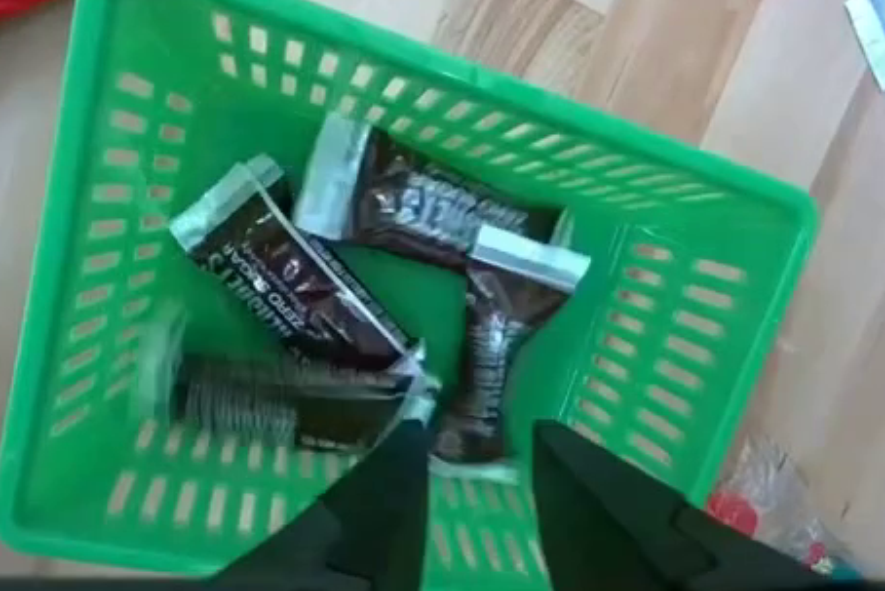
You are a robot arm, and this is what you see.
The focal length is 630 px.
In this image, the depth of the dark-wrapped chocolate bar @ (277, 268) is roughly 15.9cm.
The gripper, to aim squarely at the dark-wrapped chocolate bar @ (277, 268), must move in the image up.
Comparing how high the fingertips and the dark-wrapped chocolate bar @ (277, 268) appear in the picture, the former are lower.
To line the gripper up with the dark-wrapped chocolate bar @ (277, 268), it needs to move 4.7cm to the left.
